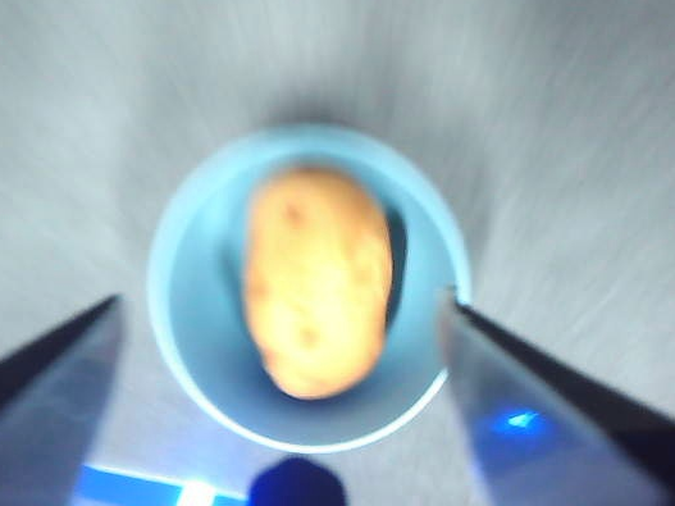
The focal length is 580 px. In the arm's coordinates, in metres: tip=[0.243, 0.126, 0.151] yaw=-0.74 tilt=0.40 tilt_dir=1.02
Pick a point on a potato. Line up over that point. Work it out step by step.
Potato: at (318, 278)
Spot straight below the gripper: (305, 269)
Gap right in the picture: about 0.005 m
Gap up in the picture: about -0.004 m
Picture right, in the arm's axes = (cos(yaw), sin(yaw)) = (cos(-0.74), sin(-0.74)) = (0.738, -0.674)
Picture up, in the arm's axes = (-sin(yaw), cos(yaw)) = (0.674, 0.738)
Move = gap right * picture right + gap up * picture up = 0.005 * (0.738, -0.674) + (-0.004) * (0.674, 0.738) = (0.001, -0.006) m
New position = tip + move = (0.243, 0.126) + (0.001, -0.006) = (0.244, 0.120) m
Length of the move = sqrt(0.001^2 + (-0.006)^2) = 0.006 m
Lined up already (within 0.02 m)? 0.006 < 0.02, so yes
